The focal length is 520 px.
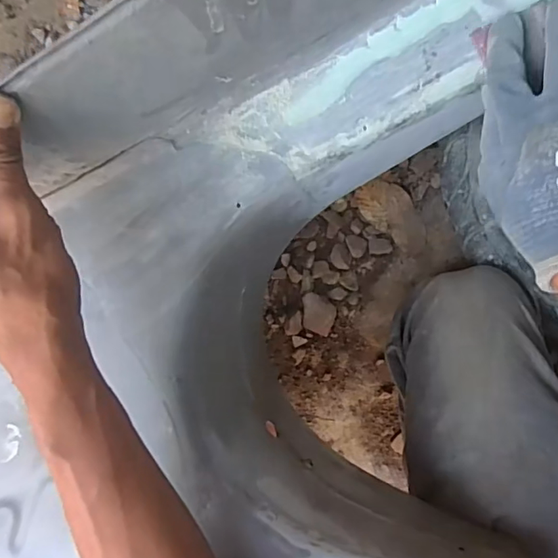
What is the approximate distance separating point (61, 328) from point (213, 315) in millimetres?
152

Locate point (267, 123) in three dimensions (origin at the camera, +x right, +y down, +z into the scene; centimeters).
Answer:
(-0.8, -11.4, 38.2)

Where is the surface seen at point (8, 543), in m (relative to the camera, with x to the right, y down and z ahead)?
(-0.204, 0.200, 0.409)

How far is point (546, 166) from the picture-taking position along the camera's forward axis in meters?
0.308

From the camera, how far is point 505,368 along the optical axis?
1.632 ft

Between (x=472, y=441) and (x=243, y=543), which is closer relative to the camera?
(x=243, y=543)

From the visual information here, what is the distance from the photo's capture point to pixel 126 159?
38.8 cm

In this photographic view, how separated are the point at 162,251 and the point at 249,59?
151 mm

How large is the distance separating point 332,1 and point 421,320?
36.2 centimetres

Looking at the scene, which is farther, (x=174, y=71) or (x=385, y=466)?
(x=385, y=466)

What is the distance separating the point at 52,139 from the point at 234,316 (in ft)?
0.647

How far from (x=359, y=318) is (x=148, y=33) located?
0.522 meters

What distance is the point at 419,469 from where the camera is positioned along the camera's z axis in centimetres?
50.1

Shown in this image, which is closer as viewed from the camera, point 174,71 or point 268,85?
point 174,71

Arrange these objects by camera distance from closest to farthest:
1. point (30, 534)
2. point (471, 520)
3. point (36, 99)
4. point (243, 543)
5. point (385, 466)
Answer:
point (36, 99) → point (243, 543) → point (30, 534) → point (471, 520) → point (385, 466)

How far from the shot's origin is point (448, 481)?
47.4 centimetres

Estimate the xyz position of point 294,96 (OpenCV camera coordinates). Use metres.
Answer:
(0.012, -0.134, 0.378)

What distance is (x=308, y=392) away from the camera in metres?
0.751

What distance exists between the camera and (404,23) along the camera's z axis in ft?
1.191

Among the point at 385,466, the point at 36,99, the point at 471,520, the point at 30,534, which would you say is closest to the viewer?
the point at 36,99

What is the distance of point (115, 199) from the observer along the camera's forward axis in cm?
39.9

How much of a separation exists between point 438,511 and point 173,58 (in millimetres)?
427

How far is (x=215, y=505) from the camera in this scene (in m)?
0.366
